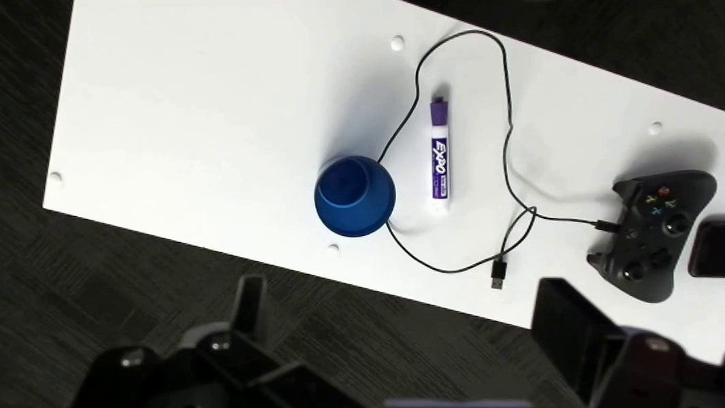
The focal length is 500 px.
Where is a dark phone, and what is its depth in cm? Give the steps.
Pixel: (716, 247)
Edge pixels: (714, 218), (714, 277)
Span in the image = 277 − 218 = 59 px
Physical span ≈ 7.0 cm
Depth = focal length × physical span ÷ span in the image = 500 × 7.0 ÷ 59 = 59.3 cm
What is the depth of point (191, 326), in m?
1.25
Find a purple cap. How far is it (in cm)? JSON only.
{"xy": [439, 114], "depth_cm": 51.3}
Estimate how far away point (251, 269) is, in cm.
122.7
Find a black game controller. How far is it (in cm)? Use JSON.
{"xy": [651, 233], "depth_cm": 53.3}
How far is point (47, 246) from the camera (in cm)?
118.3
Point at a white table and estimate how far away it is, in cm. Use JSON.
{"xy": [197, 98], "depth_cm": 50.7}
